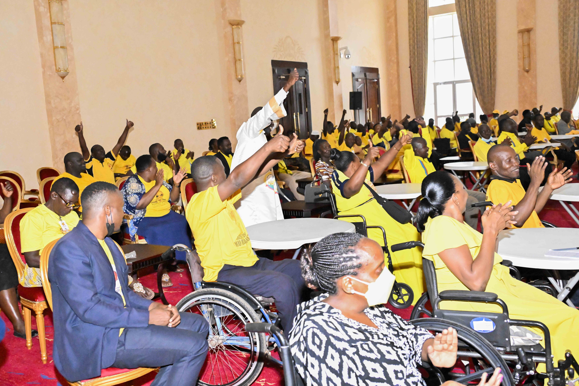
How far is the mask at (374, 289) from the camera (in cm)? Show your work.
Edge pixels: (350, 292), (394, 281)
Actual size ≈ 14.0 cm
Size in pixels = √((394 - 350)² + (292 - 281)²) = 45 px
Focal length ≈ 580 px
Distance from the camera = focal length · actual size / size in pixels = 580 · 14.0 / 45 = 180.4 cm
